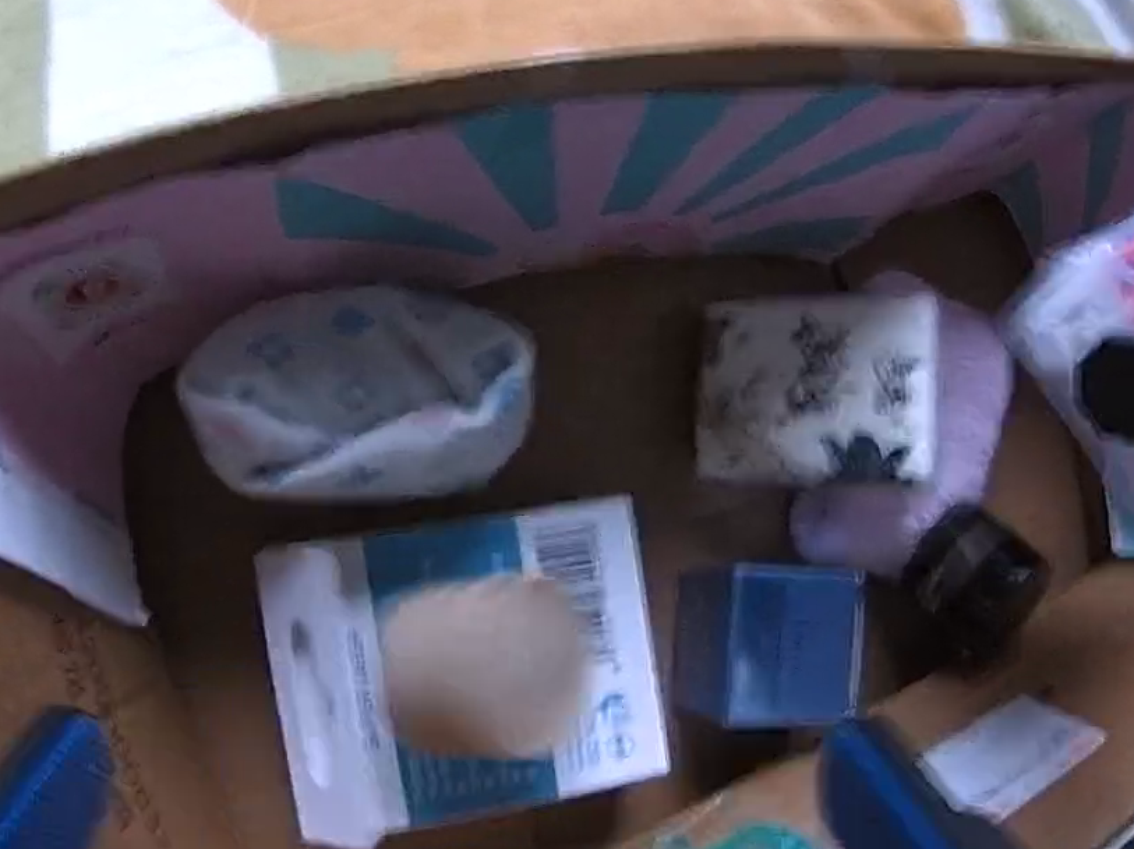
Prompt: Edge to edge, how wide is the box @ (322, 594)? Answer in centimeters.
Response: I'd estimate 8.6 cm.

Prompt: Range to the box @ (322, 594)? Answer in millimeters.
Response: Close to 189 mm.

